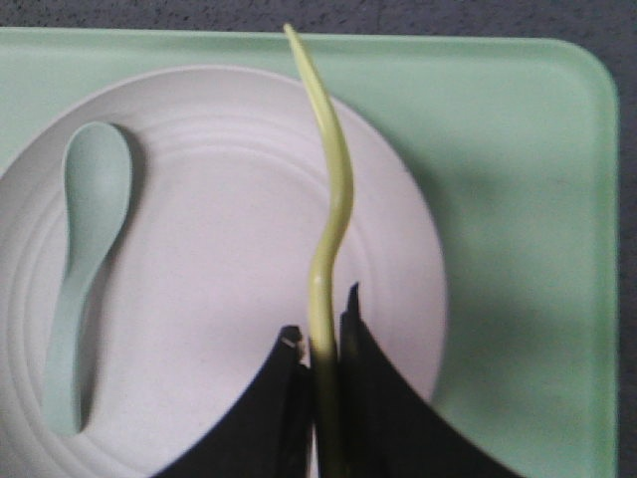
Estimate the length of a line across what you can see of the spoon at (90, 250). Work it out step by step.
True span ~ 14.6 cm
Endpoints: (73, 433), (102, 123)
Span in pixels = sqrt((102 - 73)**2 + (433 - 123)**2) = 311 px
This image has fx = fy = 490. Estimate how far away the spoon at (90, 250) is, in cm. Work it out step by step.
Distance = focal length * true span / span in pixels = 490 * 14.6 / 311 = 23.0 cm
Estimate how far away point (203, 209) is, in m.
0.25
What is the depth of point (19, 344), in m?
0.24
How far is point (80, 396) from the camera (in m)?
0.23
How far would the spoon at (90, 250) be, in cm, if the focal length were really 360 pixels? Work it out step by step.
Distance = focal length * true span / span in pixels = 360 * 14.6 / 311 = 16.9 cm
